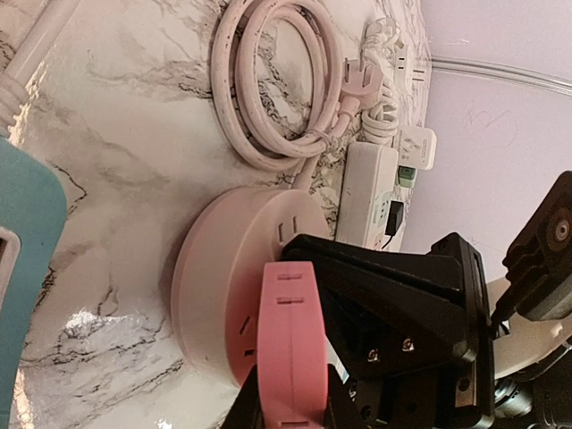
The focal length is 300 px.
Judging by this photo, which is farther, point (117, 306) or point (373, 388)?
point (373, 388)

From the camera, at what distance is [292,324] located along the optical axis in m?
0.07

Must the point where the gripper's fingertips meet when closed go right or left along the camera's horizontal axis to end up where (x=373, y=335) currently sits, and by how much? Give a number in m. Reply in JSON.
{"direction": "right", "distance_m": 0.037}

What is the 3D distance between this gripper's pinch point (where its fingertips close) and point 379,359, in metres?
0.05

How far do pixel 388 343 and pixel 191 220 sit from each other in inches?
3.99

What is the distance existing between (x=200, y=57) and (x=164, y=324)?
4.37 inches

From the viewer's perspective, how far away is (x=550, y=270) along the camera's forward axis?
75 millimetres

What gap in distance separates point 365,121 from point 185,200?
20.0 centimetres

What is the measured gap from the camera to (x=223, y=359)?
0.314 ft

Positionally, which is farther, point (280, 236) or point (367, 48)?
point (367, 48)

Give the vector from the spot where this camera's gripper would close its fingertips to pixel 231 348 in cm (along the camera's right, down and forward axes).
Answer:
(-2.2, -0.9, 0.3)

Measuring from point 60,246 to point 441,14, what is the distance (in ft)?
2.34

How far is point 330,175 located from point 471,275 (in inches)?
5.30

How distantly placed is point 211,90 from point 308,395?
11.2 cm

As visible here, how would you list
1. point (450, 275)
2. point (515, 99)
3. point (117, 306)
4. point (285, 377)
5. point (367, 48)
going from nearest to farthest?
point (285, 377)
point (117, 306)
point (450, 275)
point (367, 48)
point (515, 99)

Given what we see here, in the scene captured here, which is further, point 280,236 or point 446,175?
point 446,175

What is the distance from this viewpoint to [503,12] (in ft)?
1.29

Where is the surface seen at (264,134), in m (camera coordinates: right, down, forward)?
(-0.012, -0.039, 0.132)

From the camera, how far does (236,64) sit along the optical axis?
112mm

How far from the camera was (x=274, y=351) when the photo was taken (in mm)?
67

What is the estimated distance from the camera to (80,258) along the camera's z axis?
0.08m

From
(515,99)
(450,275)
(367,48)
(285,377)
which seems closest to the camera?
(285,377)

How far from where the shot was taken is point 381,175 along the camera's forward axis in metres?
0.25

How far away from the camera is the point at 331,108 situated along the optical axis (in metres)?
0.18

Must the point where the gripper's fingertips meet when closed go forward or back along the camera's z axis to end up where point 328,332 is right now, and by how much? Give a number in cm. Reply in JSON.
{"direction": "forward", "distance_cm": 4.0}

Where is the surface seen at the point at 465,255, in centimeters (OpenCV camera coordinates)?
(8.7, 1.7, 13.4)

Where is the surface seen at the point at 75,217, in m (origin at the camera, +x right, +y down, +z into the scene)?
(-0.066, -0.001, 0.076)
